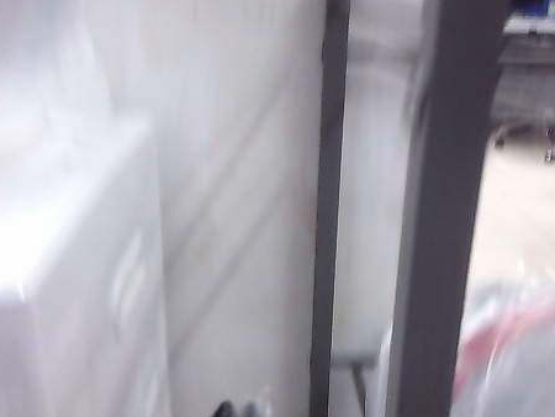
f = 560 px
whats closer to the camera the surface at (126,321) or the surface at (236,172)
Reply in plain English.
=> The surface at (126,321) is nearer.
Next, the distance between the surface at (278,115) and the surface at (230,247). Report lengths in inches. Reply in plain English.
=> Best guess: 5.6 inches.
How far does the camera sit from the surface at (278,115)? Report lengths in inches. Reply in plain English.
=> About 19.9 inches.
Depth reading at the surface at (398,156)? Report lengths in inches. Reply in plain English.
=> The depth is 20.4 inches.
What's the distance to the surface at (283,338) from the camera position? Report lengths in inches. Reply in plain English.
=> The surface at (283,338) sits about 23.5 inches away.
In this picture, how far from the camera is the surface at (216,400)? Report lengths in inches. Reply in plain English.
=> Maybe 24.8 inches.
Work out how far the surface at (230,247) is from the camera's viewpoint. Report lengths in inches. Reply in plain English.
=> Estimated at 22.0 inches.
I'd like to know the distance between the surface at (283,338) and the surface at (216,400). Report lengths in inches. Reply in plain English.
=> Somewhere around 4.3 inches.
